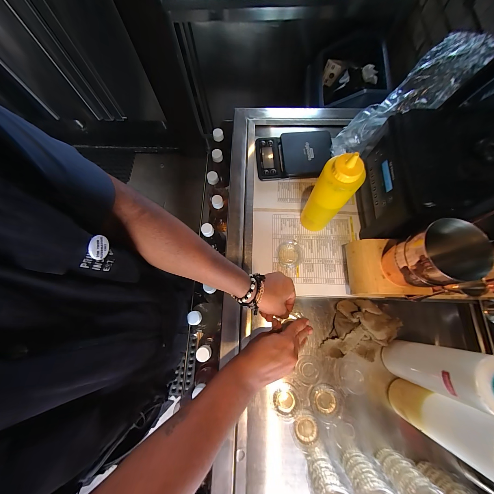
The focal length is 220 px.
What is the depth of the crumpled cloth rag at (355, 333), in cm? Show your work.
Endpoints: (320, 349), (401, 323)
True size ≈ 17.6 cm
Size in pixels = √((401 − 320)² + (349 − 323)²) = 85 px
Depth = focal length × true size ÷ size in pixels = 220 × 17.6 ÷ 85 = 45.6 cm
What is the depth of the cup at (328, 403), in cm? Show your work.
Endpoints: (326, 384), (326, 422)
True size ≈ 7.3 cm
Size in pixels = 422 − 384 = 38 px
Depth = focal length × true size ÷ size in pixels = 220 × 7.3 ÷ 38 = 42.3 cm
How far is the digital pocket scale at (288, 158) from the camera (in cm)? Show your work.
Endpoints: (256, 158), (330, 153)
True size ≈ 19.0 cm
Size in pixels = √((330 − 256)² + (158 − 153)²) = 74 px
Depth = focal length × true size ÷ size in pixels = 220 × 19.0 ÷ 74 = 56.5 cm
